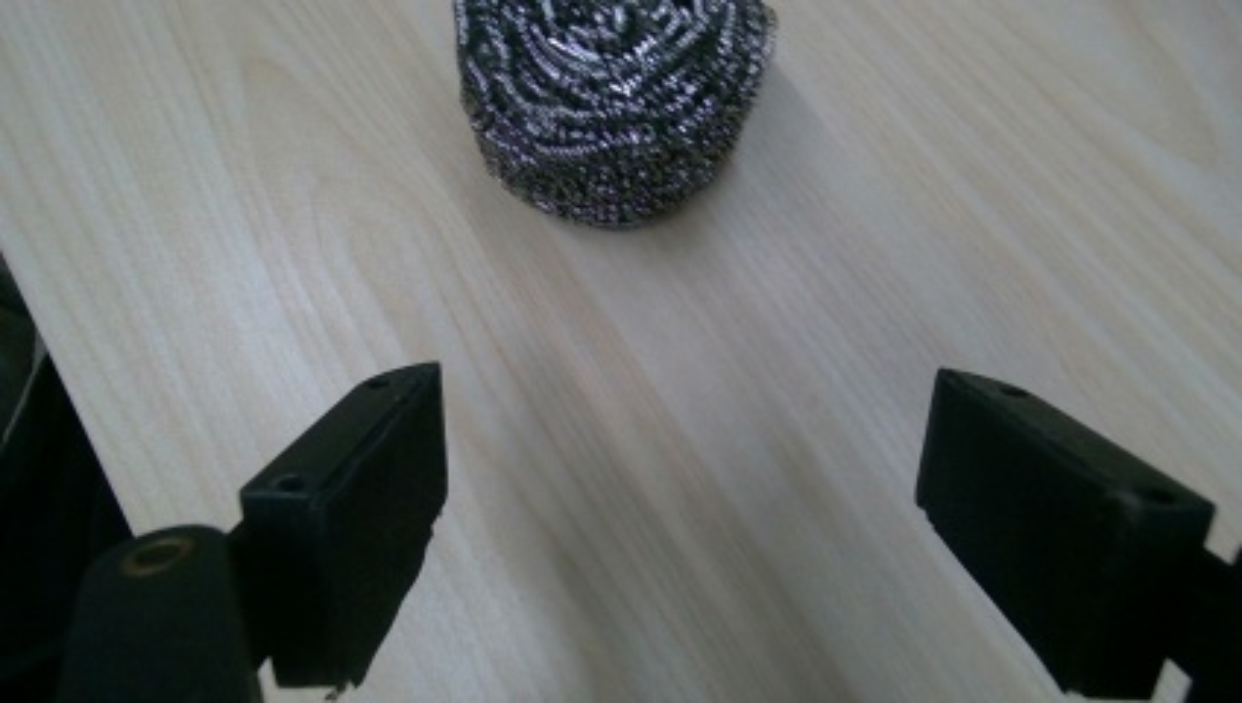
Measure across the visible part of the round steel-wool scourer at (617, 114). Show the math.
Actual span ≈ 5.0 cm
Edges: (467, 114), (745, 114)
Span in the image = 745 - 467 = 278 px
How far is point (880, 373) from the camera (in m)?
0.134
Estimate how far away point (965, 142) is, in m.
0.143
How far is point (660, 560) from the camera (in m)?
0.128
